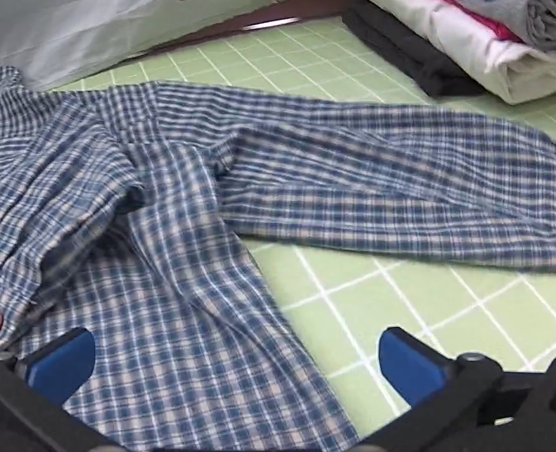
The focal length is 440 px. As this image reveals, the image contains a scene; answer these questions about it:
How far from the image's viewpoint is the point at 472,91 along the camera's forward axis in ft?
1.28

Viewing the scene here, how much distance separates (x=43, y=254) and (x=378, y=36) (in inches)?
16.18

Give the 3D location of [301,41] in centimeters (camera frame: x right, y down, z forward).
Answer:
(3.2, -22.9, 51.8)

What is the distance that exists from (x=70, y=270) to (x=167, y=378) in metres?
0.09

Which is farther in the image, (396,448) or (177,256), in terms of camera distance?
(177,256)

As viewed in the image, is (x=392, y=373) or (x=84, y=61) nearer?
(x=392, y=373)

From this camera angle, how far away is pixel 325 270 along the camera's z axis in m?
0.25

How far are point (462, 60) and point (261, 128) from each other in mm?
194

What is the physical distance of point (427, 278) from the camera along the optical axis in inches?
9.55

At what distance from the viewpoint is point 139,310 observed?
0.23m

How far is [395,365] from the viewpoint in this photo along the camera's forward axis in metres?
0.12

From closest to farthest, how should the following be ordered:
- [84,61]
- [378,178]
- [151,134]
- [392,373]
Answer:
[392,373], [378,178], [151,134], [84,61]

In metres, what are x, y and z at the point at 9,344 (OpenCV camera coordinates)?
(-0.148, 0.067, 0.207)

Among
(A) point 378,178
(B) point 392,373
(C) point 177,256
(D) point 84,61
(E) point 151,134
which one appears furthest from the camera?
(D) point 84,61

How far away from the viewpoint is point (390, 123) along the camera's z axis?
1.088 ft

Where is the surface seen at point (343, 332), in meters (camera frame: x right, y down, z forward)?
(0.034, 0.055, 0.222)

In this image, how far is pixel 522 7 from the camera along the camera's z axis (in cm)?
27.8

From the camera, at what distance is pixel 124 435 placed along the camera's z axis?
0.18 metres

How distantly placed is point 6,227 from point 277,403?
0.648ft

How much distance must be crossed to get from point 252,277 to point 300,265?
0.04 metres

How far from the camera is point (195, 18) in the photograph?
0.50 meters

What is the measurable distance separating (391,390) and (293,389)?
0.156 feet
